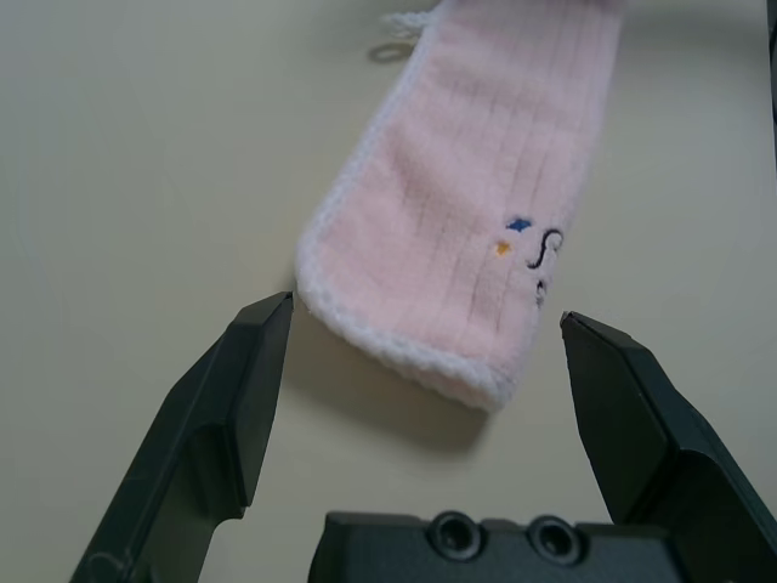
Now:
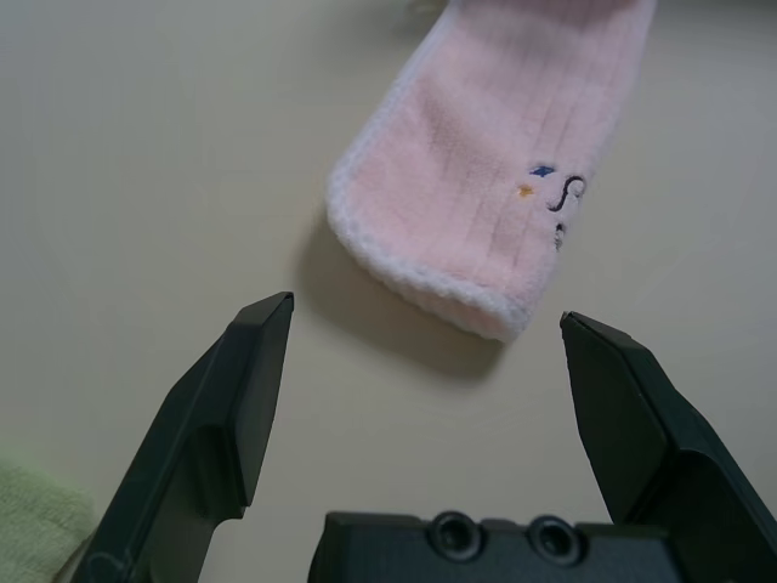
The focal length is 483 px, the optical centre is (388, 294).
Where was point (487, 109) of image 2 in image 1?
[459, 160]
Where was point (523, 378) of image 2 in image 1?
[511, 447]
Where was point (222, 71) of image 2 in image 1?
[182, 124]
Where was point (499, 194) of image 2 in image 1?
[476, 251]
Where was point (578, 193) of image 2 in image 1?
[556, 247]
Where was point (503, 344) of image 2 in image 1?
[488, 414]
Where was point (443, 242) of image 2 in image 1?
[421, 305]
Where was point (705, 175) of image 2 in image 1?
[679, 221]
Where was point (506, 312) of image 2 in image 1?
[492, 384]
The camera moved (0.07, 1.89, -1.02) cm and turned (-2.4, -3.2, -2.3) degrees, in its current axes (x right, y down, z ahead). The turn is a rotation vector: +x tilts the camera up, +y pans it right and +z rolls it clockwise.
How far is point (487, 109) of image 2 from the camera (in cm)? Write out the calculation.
In image 1: (459, 160)
Lens distortion: small
Without the rotation = (459, 160) rotated by (2.4, 3.2, 2.3) degrees = (494, 140)
Shift in y = 140 - 109 = 31 px
Pixels from centre = 140 - 294 = -154 px
Depth = (focal length · move down - pixels from centre · move ahead) / shift = (483 · 1.89 - (-154) · (-1.02)) / 31 = (912.87 - 157.08) / 31 = 755.79 / 31 = 24.4 cm
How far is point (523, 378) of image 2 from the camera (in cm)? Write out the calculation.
In image 1: (511, 447)
Lens distortion: small
Without the rotation = (511, 447) rotated by (2.4, 3.2, 2.3) degrees = (533, 433)
Shift in y = 433 - 378 = 55 px
Pixels from centre = 433 - 294 = 139 px
Depth = (focal length · move down - pixels from centre · move ahead) / shift = (483 · 1.89 - 139 · (-1.02)) / 55 = (912.87 - (-141.78)) / 55 = 1054.65 / 55 = 19.2 cm
